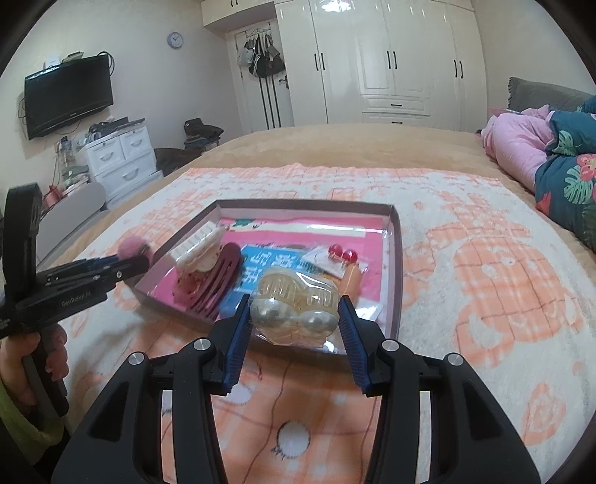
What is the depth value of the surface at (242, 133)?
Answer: 125.6 in
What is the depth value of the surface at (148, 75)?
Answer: 54.1 in
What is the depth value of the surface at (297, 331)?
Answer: 3.9 in
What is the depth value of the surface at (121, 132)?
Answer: 42.3 in
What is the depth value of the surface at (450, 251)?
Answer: 9.8 in
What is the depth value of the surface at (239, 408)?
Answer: 5.6 in
